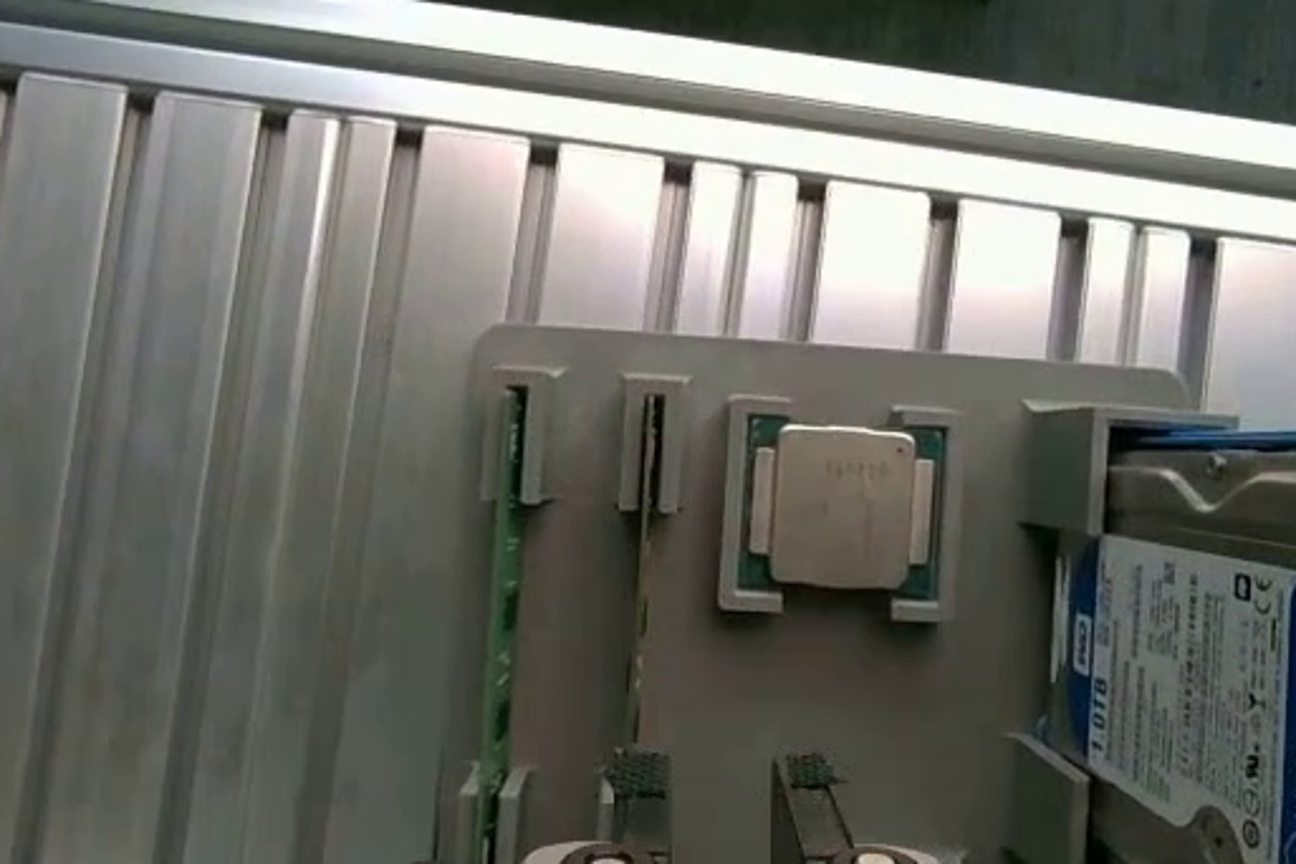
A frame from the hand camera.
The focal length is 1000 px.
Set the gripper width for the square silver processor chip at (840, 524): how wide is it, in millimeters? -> 37 mm
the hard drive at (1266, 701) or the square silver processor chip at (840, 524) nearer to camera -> the hard drive
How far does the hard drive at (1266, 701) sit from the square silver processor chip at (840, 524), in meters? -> 0.110 m
